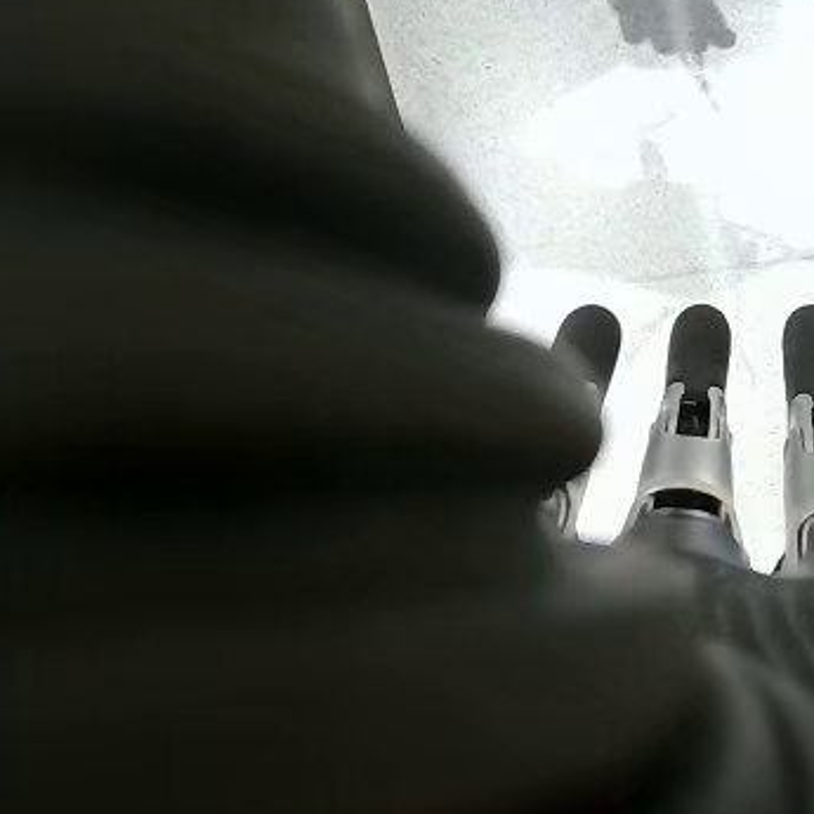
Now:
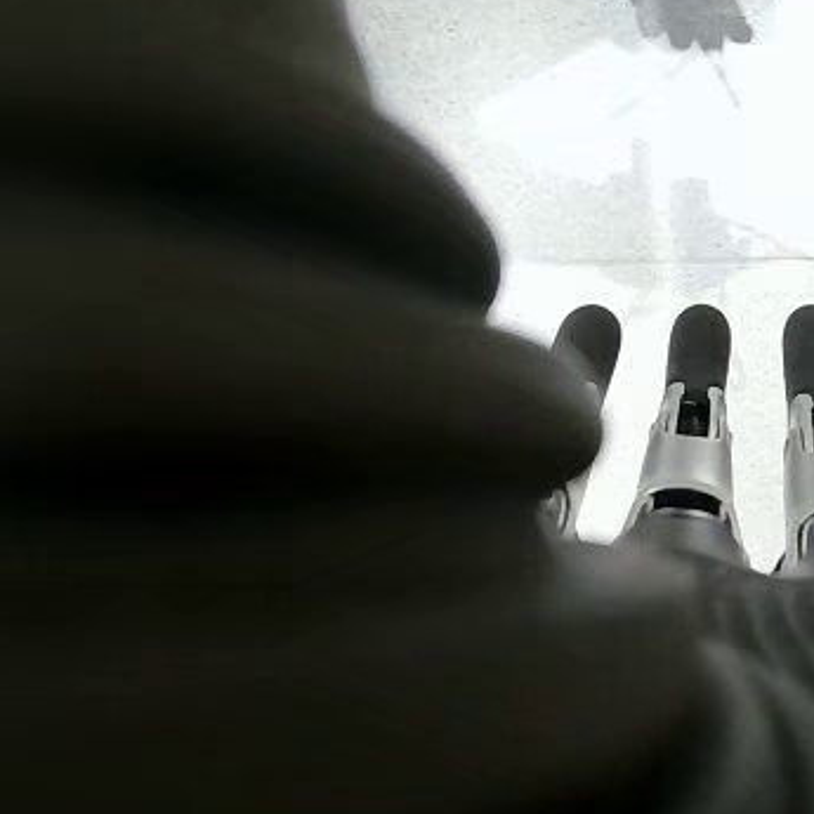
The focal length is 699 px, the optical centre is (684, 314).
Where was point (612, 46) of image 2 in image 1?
[643, 63]
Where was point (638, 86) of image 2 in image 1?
[674, 100]
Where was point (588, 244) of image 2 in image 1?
[640, 260]
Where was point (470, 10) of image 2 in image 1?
[505, 46]
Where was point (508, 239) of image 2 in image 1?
[561, 263]
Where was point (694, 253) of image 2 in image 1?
[745, 258]
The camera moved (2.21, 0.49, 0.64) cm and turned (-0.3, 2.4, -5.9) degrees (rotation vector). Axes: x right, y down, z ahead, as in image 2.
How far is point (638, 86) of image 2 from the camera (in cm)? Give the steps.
In image 1: (674, 100)
Lens distortion: small
With the camera's turn undone = (674, 100) rotated by (0.3, -2.4, 5.9) degrees = (667, 94)
Disparity in x = 667 - 638 = 29 px
Pixels from centre = 667 - 684 = -17 px
Depth = (focal length × move right - pixels from centre × move ahead) / disparity = (699 × 2.21 - (-17) × 0.64) / 29 = (1544.79 - (-10.88)) / 29 = 1555.67 / 29 = 53.6 cm
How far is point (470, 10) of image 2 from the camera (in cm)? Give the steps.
In image 1: (505, 46)
Lens distortion: small
With the camera's turn undone = (505, 46) rotated by (0.3, -2.4, 5.9) degrees = (502, 20)
Disparity in x = 502 - 470 = 32 px
Pixels from centre = 502 - 684 = -182 px
Depth = (focal length × move right - pixels from centre × move ahead) / disparity = (699 × 2.21 - (-182) × 0.64) / 32 = (1544.79 - (-116.48)) / 32 = 1661.27 / 32 = 51.9 cm
